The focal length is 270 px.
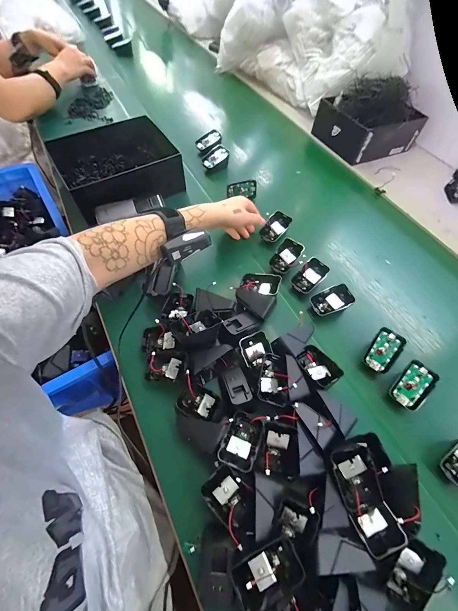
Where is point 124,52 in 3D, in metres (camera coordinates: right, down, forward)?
(-0.402, -0.975, 1.085)

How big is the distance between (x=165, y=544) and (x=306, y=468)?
0.753ft

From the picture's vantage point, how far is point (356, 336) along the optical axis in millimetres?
464

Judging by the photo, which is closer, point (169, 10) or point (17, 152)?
point (17, 152)

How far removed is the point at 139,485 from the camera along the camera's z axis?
1.280ft

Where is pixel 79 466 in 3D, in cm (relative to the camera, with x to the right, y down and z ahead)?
(-19.7, 21.2, 35.7)

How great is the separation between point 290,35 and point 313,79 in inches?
7.02

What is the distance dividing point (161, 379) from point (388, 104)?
82.4 centimetres

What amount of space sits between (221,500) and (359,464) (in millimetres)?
170

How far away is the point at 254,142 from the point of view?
1.211 m

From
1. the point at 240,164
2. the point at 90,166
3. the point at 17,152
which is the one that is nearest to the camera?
the point at 90,166

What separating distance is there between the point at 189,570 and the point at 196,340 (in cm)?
26.7

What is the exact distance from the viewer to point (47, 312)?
0.831 ft

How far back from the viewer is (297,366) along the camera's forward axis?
15.06 inches

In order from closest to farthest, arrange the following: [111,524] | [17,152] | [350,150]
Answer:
1. [111,524]
2. [350,150]
3. [17,152]

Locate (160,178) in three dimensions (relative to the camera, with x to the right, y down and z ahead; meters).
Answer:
(-0.146, -0.269, 0.589)

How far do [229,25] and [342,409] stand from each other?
47.33 inches

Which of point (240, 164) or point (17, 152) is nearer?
point (17, 152)

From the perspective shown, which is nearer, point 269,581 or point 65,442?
point 269,581

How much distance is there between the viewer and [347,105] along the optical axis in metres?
0.752

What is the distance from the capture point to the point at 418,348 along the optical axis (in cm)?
45.7

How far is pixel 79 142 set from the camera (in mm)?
610

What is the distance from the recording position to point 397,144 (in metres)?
0.781
